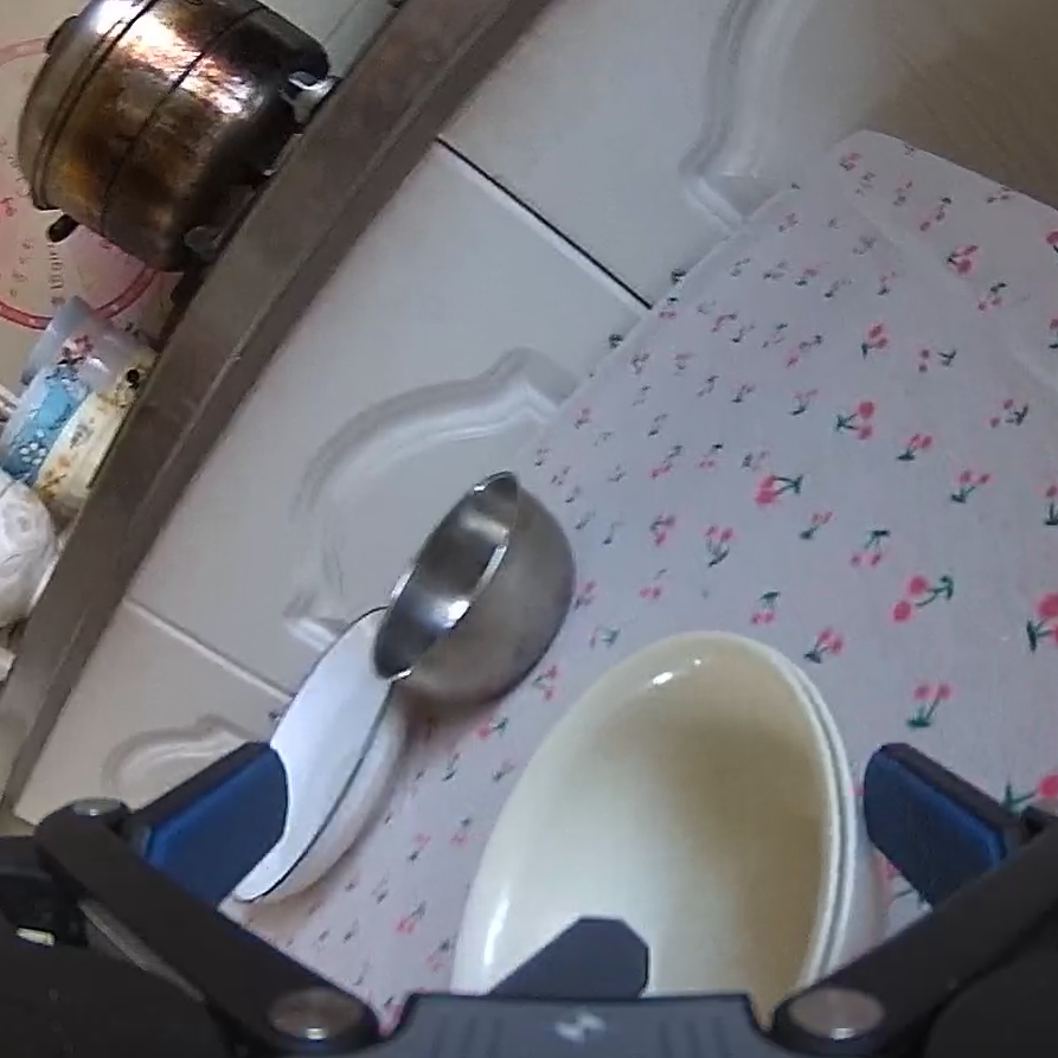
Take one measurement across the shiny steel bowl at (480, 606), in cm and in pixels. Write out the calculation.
True size ~ 8.9 cm
Opposite edges: (421, 698), (542, 506)
Size in the image = sqrt((542 - 421)**2 + (698 - 506)**2) = 227 px
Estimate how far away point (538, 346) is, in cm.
47.3
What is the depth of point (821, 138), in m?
0.402
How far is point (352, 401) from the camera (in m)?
0.487
